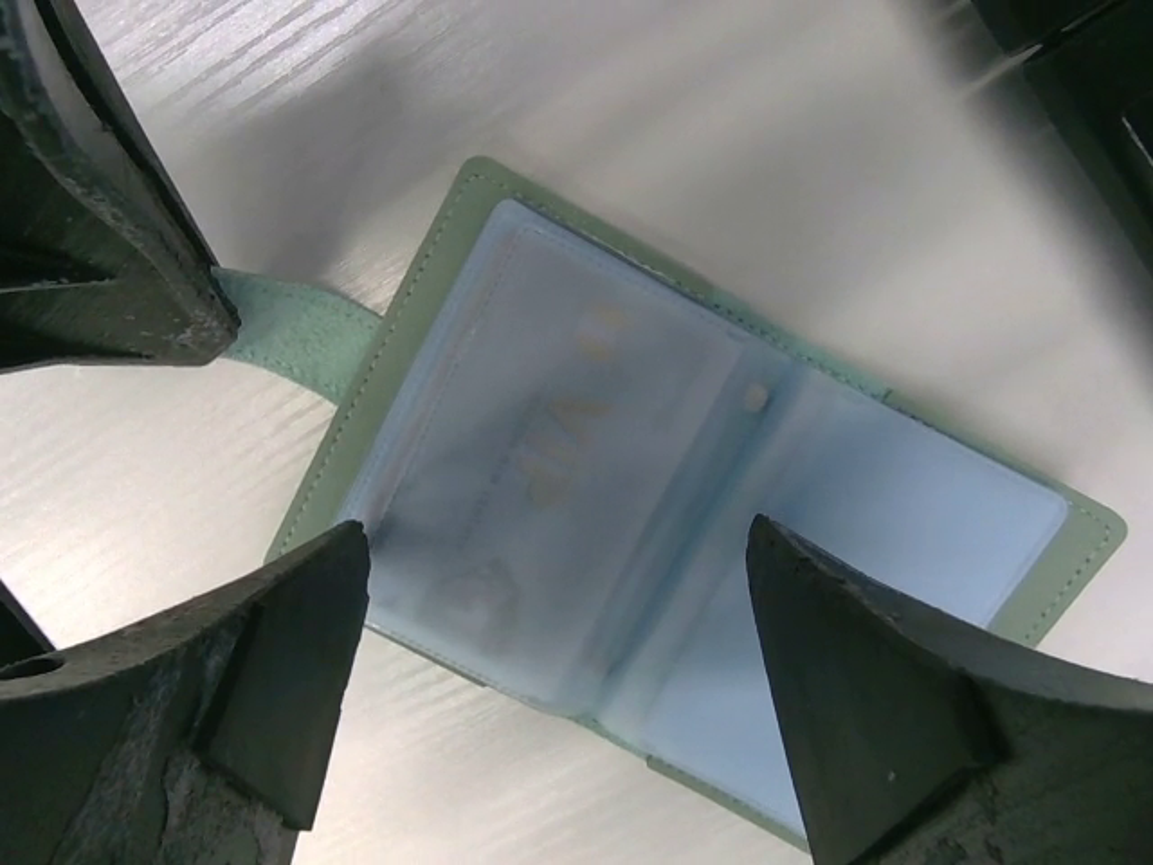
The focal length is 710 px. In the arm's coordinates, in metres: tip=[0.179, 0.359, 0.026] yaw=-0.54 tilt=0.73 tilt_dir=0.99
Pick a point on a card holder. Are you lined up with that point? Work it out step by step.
Card holder: at (685, 505)
Spot straight below the gripper: (558, 528)
Error right in the image ≈ 0.027 m
Error up in the image ≈ 0.006 m
Image right, in the arm's axes = (cos(yaw), sin(yaw)) = (cos(-0.54), sin(-0.54)) = (0.858, -0.514)
Image up, in the arm's axes = (-sin(yaw), cos(yaw)) = (0.514, 0.858)
Move = error right × image right + error up × image up = 0.027 × (0.858, -0.514) + 0.006 × (0.514, 0.858) = (0.026, -0.009) m
Target = tip + move = (0.179, 0.359) + (0.026, -0.009) = (0.205, 0.350) m
Length of the move = √(0.026² + (-0.009)²) = 0.028 m
Lined up (within 0.02 m)? 0.028 ≥ 0.02, so no
